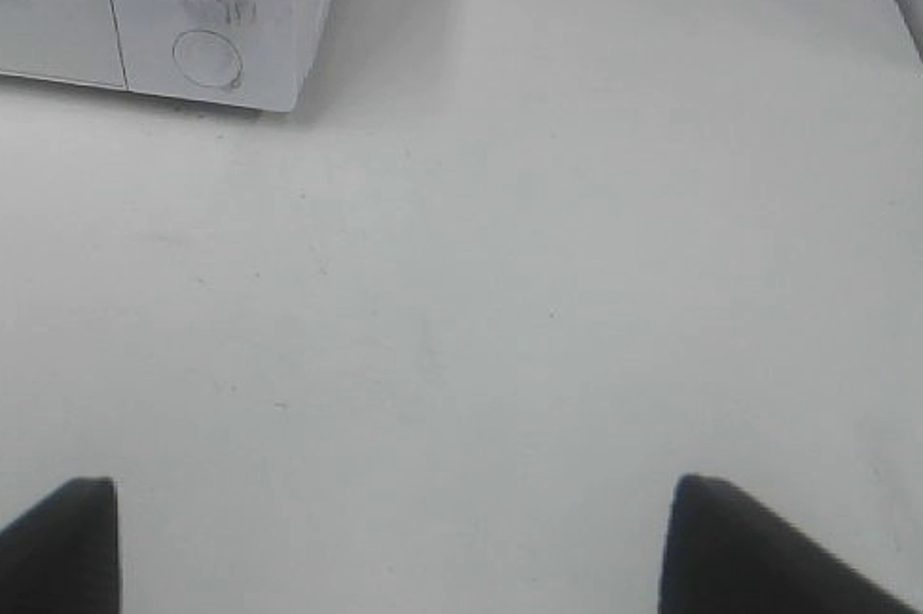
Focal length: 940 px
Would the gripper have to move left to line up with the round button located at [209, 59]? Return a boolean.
true
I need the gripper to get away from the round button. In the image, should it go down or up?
down
